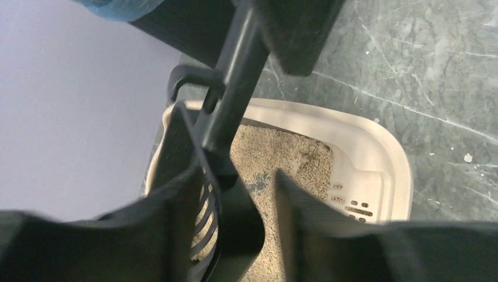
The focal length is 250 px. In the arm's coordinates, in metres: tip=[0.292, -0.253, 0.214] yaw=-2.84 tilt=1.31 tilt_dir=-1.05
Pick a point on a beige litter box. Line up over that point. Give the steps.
Beige litter box: pixel (370, 189)
Going straight down, the gripper lands at: (349, 204)
Error right in the picture ~ 0.043 m
Error up in the picture ~ 0.003 m
Picture right, in the arm's axes = (cos(yaw), sin(yaw)) = (cos(-2.84), sin(-2.84)) = (-0.955, -0.297)
Picture up, in the arm's axes = (-sin(yaw), cos(yaw)) = (0.297, -0.955)
Move = error right * picture right + error up * picture up = 0.043 * (-0.955, -0.297) + 0.003 * (0.297, -0.955) = (-0.040, -0.016) m
Goal = tip + move = (0.292, -0.253) + (-0.040, -0.016) = (0.252, -0.269) m
Length of the move = sqrt((-0.040)**2 + (-0.016)**2) = 0.043 m
Lined up before moving (within 0.02 m)? 0.043 >= 0.02, so no
